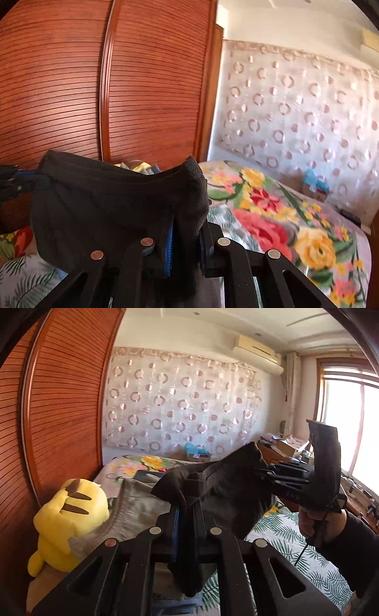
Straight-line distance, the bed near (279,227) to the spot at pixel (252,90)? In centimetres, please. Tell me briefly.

Looks like 153.9 cm.

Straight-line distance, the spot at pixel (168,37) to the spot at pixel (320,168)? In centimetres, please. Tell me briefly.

Looks like 175.3 cm.

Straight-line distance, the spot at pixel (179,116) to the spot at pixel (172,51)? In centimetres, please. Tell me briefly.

Looks like 40.6 cm.

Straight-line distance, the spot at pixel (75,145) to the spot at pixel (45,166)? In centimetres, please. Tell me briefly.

Looks like 61.2 cm.

